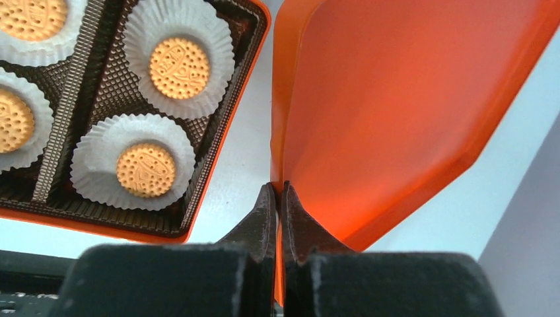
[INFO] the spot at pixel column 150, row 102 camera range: 0.221 m
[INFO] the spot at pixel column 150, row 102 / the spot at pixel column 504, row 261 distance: 0.579 m
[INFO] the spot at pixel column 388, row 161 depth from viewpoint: 0.221 m
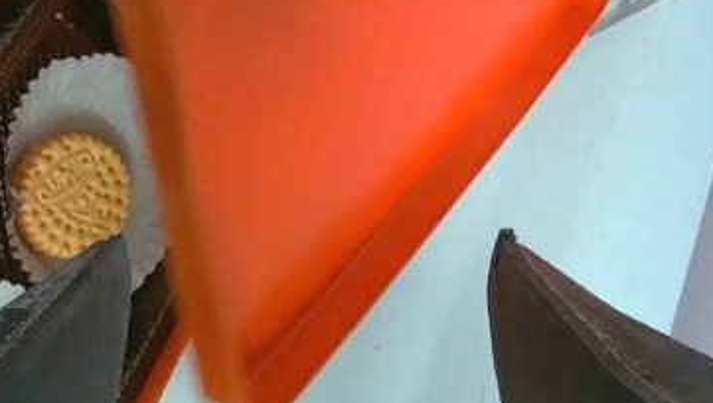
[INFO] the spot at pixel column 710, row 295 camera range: 0.764 m
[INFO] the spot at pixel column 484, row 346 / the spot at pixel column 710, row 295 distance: 0.330 m
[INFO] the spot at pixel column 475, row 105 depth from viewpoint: 0.330 m
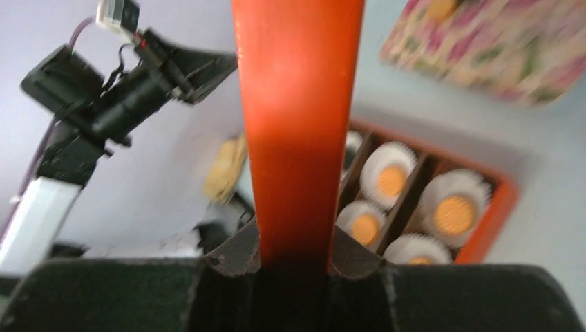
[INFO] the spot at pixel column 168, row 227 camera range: 0.900 m
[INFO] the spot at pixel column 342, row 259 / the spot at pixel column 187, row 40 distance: 0.794 m
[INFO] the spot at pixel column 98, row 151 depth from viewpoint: 0.390 m
